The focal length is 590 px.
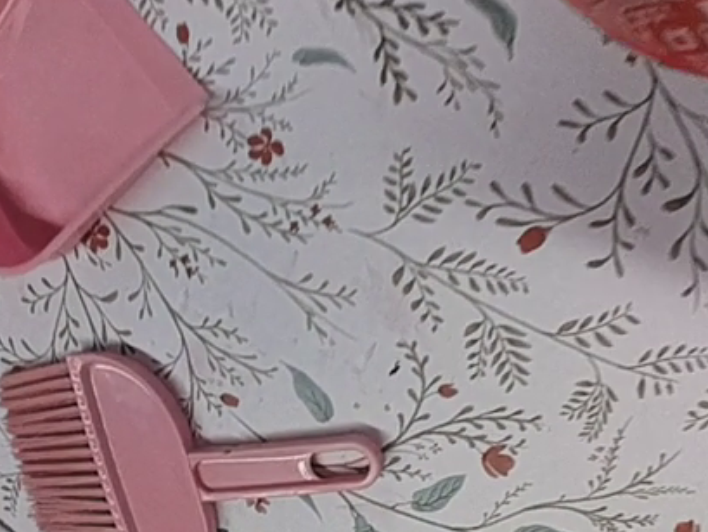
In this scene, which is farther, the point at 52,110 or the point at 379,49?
the point at 52,110

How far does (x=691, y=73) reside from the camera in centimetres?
12.7

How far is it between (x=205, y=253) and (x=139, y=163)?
45 millimetres

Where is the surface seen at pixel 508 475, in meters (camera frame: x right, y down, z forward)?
(0.056, 0.075, 0.200)

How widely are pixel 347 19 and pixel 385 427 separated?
150 millimetres

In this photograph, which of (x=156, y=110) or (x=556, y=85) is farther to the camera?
(x=156, y=110)

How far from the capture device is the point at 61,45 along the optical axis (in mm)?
238

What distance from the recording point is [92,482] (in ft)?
0.806

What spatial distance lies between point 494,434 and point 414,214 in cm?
8.3

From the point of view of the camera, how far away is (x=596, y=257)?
0.614 ft

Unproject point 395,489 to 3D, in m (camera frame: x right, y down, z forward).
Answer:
(0.016, 0.084, 0.212)

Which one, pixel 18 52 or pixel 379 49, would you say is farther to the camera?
pixel 18 52

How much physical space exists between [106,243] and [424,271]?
136mm

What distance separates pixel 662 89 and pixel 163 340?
0.213 m

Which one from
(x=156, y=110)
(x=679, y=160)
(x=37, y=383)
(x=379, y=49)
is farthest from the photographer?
(x=37, y=383)

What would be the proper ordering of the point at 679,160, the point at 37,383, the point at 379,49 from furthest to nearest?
the point at 37,383
the point at 379,49
the point at 679,160

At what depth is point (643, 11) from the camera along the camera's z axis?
0.163 metres

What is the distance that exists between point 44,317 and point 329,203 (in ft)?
0.498

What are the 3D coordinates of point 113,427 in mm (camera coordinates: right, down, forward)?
(-107, 71, 241)

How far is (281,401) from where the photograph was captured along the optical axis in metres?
0.222

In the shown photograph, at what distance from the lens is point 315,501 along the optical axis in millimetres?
222

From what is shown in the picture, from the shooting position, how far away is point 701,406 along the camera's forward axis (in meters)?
0.179

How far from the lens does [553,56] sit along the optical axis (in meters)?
0.185
